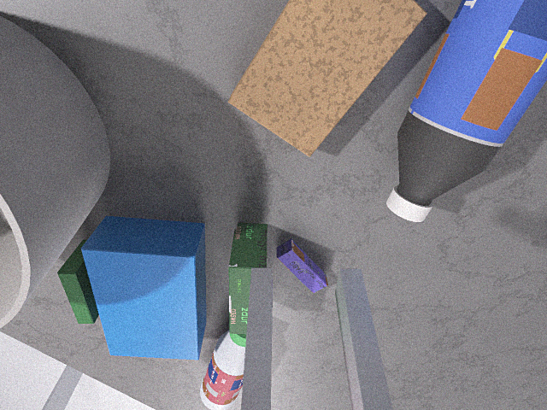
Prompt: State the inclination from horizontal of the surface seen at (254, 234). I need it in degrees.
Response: 90°

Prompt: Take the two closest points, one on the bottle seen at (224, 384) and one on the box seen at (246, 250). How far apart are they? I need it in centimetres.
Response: 3 centimetres

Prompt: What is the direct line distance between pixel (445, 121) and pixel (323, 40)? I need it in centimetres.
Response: 9 centimetres

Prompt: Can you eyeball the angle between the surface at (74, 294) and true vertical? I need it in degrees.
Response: 90°

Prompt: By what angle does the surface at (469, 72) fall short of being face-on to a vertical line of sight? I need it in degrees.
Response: 46°

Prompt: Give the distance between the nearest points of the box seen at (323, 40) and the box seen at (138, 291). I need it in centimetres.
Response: 11 centimetres

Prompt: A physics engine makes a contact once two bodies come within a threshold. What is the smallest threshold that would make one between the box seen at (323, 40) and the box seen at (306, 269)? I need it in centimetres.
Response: 9 centimetres

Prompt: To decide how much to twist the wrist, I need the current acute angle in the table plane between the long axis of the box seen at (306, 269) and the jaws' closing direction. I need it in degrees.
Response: 52°

